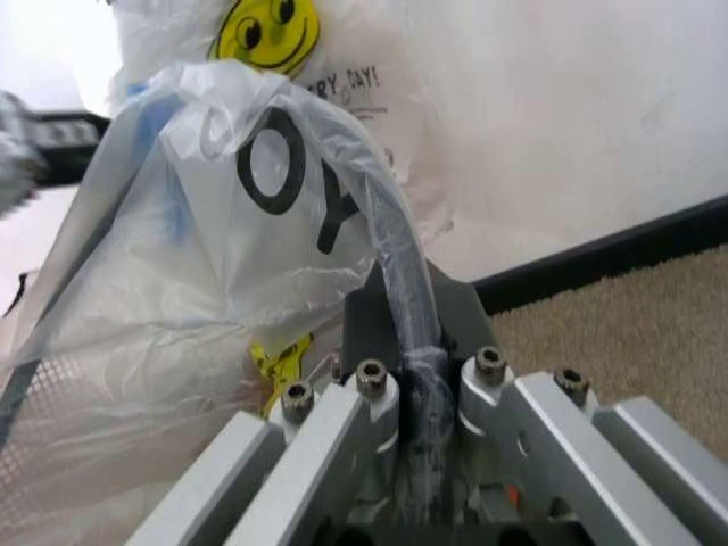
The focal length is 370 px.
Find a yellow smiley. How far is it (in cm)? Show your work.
Pixel: (271, 34)
Edges: (224, 22), (317, 41)
Apparent size = √((317 − 224)² + (41 − 22)²) = 95 px
Physical size ≈ 8.3 cm
Distance = focal length × physical size / apparent size = 370 × 8.3 / 95 = 32.3 cm
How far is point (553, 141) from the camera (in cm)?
39.5
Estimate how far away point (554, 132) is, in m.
0.389
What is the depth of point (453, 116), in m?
0.393
